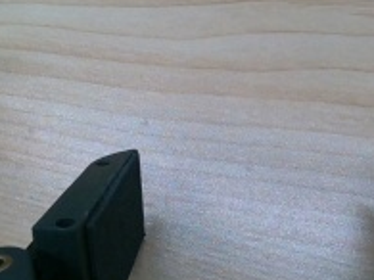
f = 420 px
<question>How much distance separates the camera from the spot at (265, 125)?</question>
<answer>11.9cm.</answer>
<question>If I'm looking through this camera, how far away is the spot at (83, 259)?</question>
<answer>6.4cm.</answer>
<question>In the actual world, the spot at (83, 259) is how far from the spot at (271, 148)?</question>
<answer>6.6cm.</answer>
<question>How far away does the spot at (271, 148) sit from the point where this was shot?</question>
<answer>11.5cm.</answer>
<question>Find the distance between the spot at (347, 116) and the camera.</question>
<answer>11.8cm.</answer>
